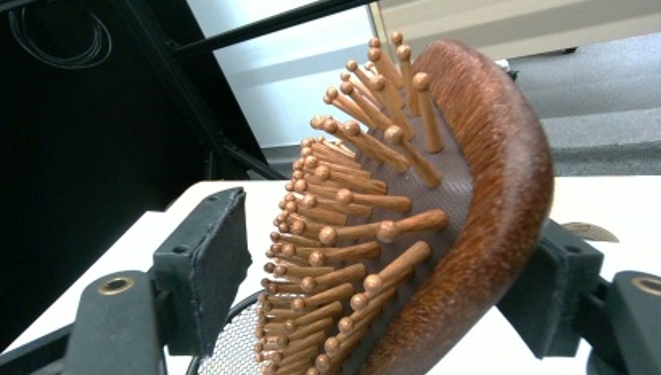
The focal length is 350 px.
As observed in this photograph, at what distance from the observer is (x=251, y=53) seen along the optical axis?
4.920 feet

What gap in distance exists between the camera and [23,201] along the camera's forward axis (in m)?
1.064

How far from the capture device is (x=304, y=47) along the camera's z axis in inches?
54.17

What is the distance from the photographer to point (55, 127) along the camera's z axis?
1.134 meters

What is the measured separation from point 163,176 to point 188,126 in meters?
0.235

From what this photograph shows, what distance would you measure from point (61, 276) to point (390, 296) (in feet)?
4.781

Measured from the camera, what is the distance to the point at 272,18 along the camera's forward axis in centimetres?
102.5

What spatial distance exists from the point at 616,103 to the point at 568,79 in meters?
0.272

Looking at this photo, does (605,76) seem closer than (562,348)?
No

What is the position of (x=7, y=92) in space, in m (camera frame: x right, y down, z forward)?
(-0.972, -0.286, 1.032)

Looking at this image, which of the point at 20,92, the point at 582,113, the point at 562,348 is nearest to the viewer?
the point at 562,348

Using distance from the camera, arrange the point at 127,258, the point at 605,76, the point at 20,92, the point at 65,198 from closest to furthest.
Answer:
the point at 127,258 < the point at 20,92 < the point at 65,198 < the point at 605,76

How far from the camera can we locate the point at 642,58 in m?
1.465

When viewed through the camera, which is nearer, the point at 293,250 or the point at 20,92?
the point at 293,250

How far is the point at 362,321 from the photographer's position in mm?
64

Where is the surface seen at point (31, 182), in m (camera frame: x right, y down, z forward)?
(-0.945, -0.015, 1.082)

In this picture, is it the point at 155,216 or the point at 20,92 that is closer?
the point at 155,216

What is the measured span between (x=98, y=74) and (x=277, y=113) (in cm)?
71.1

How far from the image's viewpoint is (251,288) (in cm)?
33.5

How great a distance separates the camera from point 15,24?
1044mm

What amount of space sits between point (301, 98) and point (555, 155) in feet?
3.281

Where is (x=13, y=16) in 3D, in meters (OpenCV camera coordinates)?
(-0.957, -0.516, 1.040)

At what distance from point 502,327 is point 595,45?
1.974 meters
